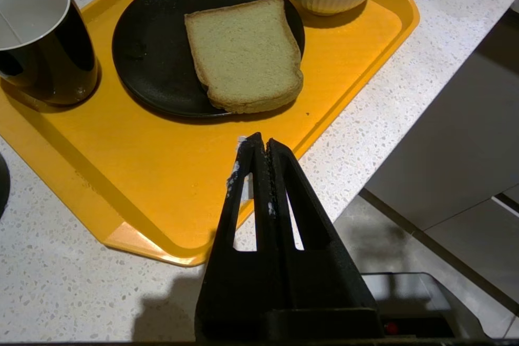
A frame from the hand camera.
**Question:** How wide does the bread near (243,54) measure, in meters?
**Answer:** approx. 0.105 m

